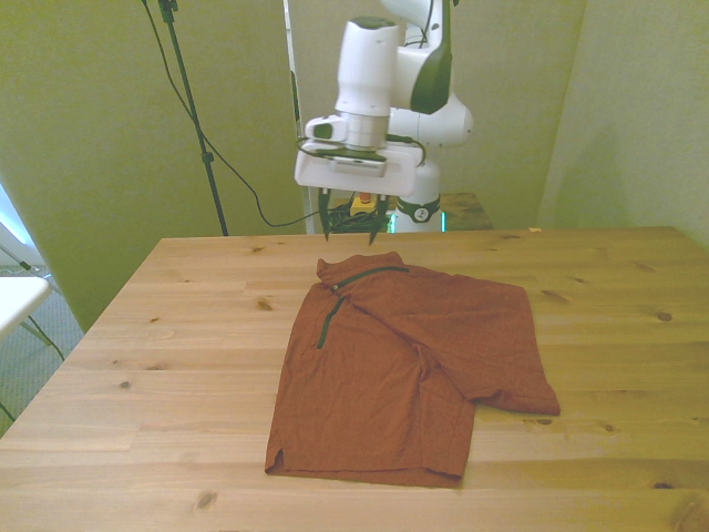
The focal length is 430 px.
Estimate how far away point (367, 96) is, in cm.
63.3
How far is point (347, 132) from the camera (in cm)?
65.6
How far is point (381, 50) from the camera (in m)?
0.605
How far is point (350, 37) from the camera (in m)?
0.608
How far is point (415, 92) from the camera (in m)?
0.690
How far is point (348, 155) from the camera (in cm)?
68.6
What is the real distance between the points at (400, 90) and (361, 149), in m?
0.118
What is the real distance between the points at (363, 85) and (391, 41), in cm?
7.0
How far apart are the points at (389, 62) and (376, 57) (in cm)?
2.3
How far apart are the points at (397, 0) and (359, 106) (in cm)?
29.2
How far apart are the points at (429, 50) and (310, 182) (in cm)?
28.4
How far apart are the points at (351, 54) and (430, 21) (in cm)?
21.3
